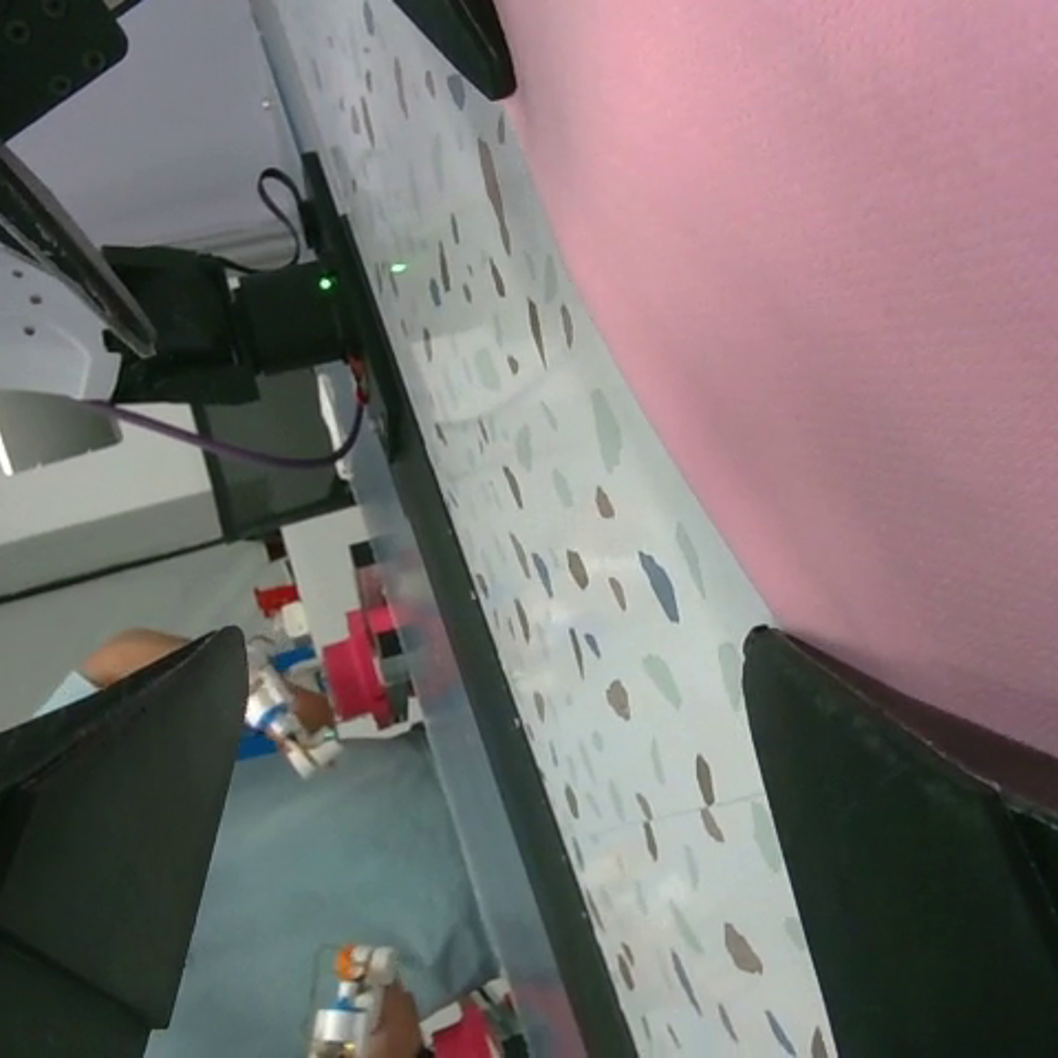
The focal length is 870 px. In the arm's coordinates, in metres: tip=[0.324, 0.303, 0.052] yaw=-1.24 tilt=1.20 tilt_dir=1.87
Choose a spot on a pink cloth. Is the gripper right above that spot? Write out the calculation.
Pink cloth: at (876, 236)
Spot straight below the gripper: (727, 572)
Error right in the picture ≈ 0.010 m
Error up in the picture ≈ 0.073 m
Picture right, in the arm's axes = (cos(yaw), sin(yaw)) = (cos(-1.24), sin(-1.24)) = (0.325, -0.946)
Picture up, in the arm's axes = (-sin(yaw), cos(yaw)) = (0.946, 0.325)
Move = error right · picture right + error up · picture up = 0.010 · (0.325, -0.946) + 0.073 · (0.946, 0.325) = (0.072, 0.014) m
Goal = tip + move = (0.324, 0.303) + (0.072, 0.014) = (0.396, 0.317) m
Length of the move = √(0.072² + 0.014²) = 0.073 m
Lined up (within 0.02 m)? 0.073 ≥ 0.02, so no
